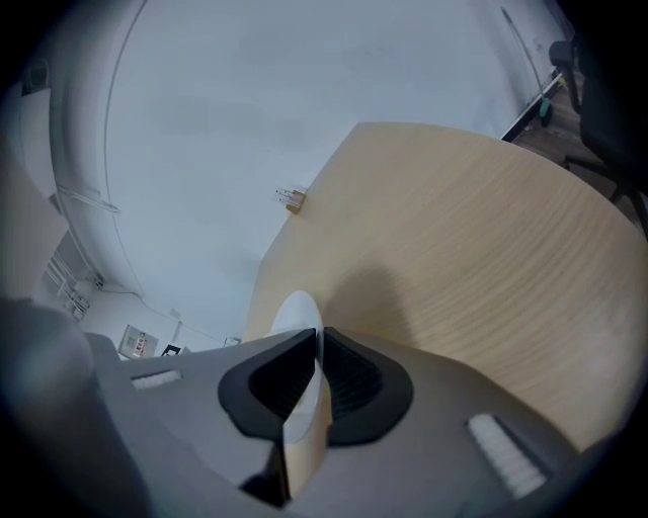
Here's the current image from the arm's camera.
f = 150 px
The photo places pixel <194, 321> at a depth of 184.0 centimetres.
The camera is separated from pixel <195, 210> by 71.2 centimetres.
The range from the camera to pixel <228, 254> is 95.2 centimetres.
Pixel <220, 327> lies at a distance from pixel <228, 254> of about 170.5 centimetres.
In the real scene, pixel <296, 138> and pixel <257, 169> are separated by 22.0 centimetres, point to point.
